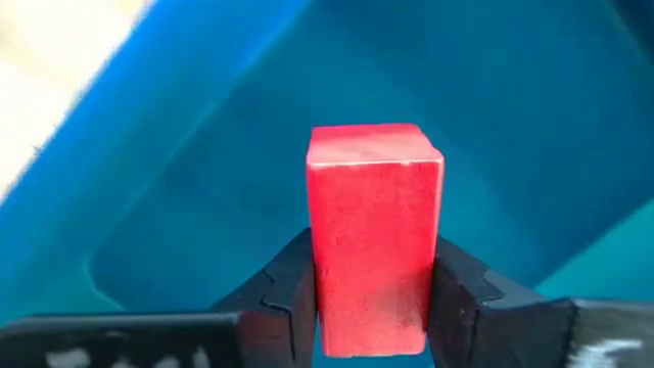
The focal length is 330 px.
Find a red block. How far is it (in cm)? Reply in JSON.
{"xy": [375, 164], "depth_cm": 7.0}
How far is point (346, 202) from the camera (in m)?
0.073
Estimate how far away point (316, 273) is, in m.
0.083
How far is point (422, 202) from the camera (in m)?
0.074
